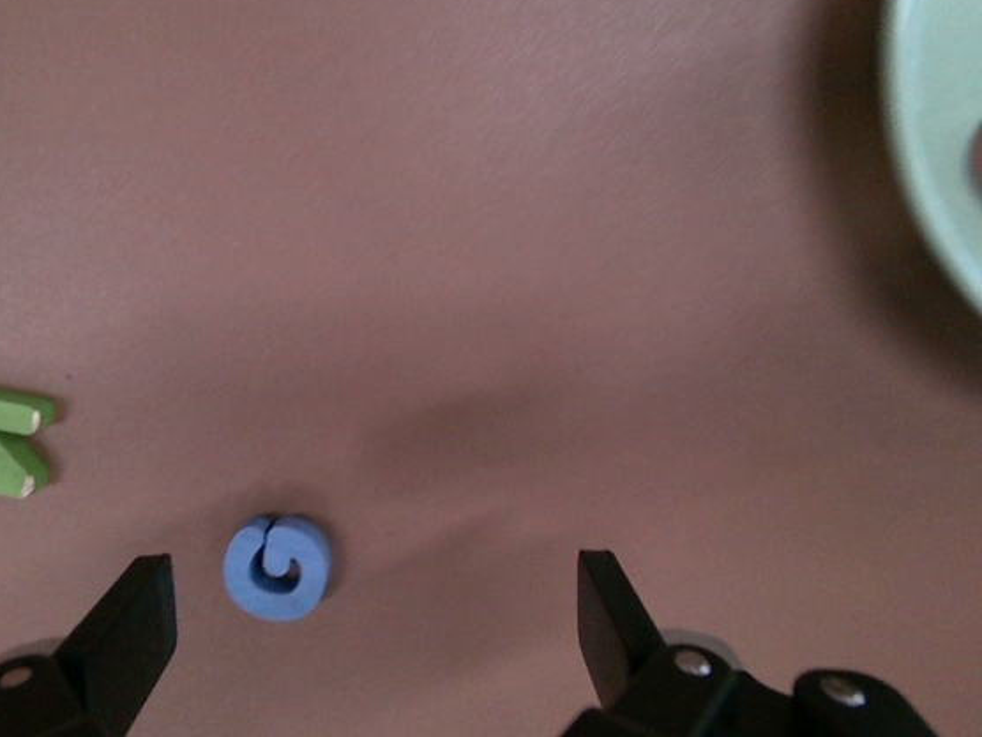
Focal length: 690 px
Measured at the fingertips, my distance to the green plate seen at (933, 34) is 19.3 cm.
